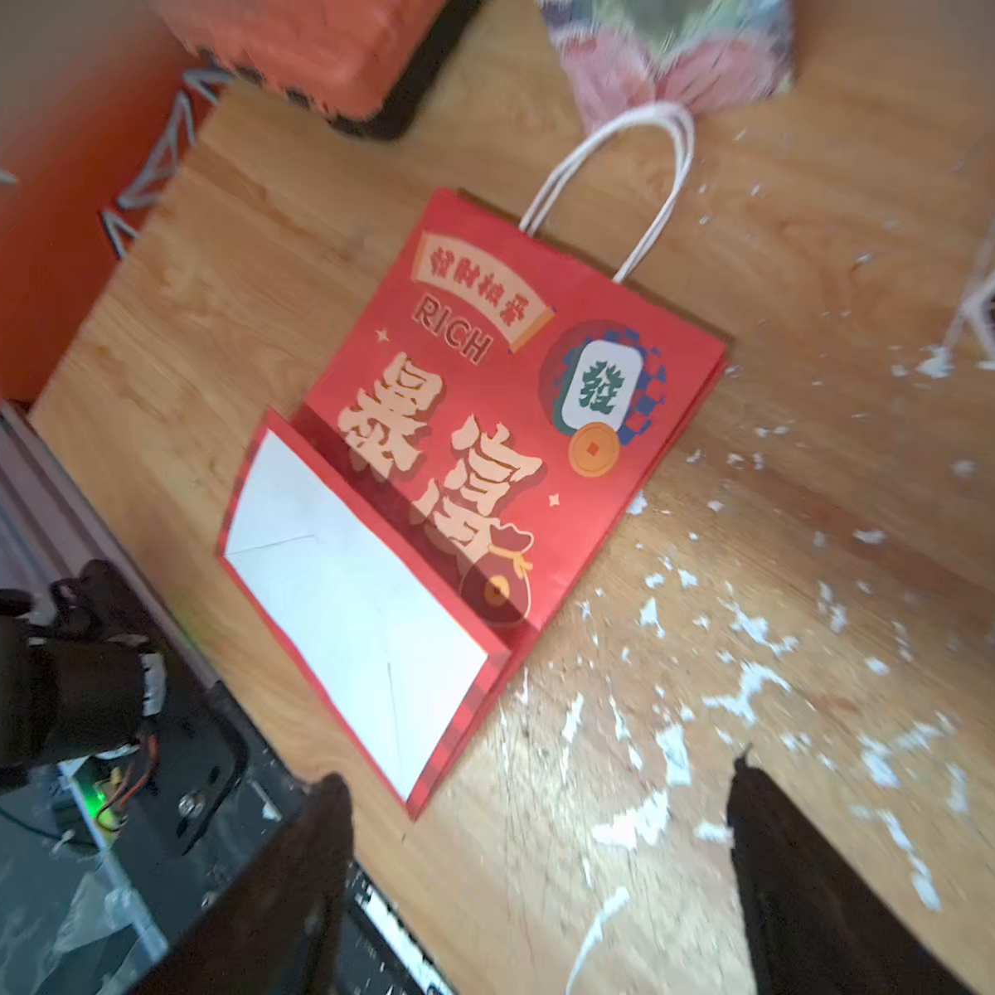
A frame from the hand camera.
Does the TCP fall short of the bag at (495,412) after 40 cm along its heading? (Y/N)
N
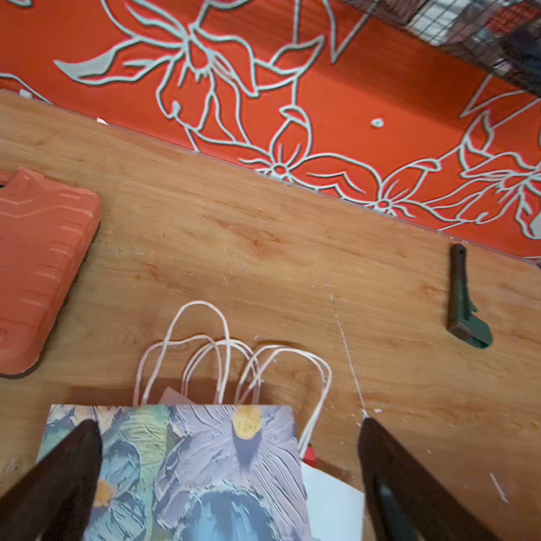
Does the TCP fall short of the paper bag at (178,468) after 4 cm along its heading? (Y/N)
Y
